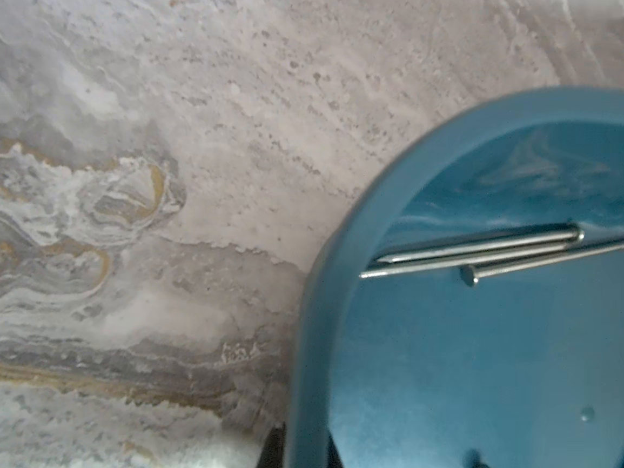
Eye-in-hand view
What's the depth to the point at <126, 303>, in mm?
102
Tell me how far it is between the point at <136, 260> and the point at <146, 249>. Answer in mm.
4
What's the camera depth reading for the point at <80, 91>, in mm?
97
The point at <146, 249> — depth, in mm?
103
Say how far the point at <50, 325> is from the point at <105, 53>. Answer in mm.
72
how far apart the point at <106, 285> and the point at <126, 303>
Answer in mm.
7
